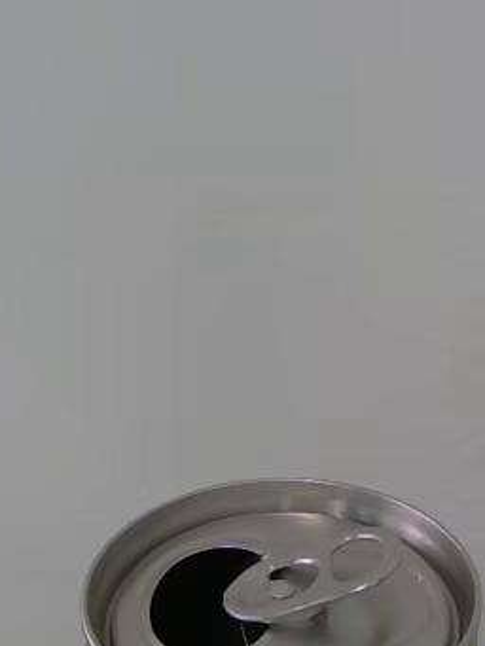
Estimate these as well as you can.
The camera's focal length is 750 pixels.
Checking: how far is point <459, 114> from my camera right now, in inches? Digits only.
7.1

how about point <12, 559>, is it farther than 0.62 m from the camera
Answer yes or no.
No.

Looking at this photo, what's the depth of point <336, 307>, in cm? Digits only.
20.7

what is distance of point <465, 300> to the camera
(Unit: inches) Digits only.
7.4

